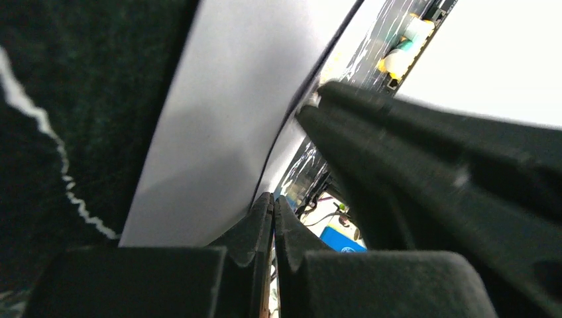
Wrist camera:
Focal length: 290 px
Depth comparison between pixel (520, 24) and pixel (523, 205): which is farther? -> Pixel (520, 24).
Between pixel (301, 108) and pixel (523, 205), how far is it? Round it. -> 7 centimeters.
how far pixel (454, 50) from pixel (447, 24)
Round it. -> 5 centimeters.
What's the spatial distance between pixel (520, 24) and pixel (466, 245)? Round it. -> 64 centimeters.
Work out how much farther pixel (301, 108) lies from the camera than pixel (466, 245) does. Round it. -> 3 centimeters.
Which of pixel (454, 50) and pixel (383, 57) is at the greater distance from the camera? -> Pixel (454, 50).
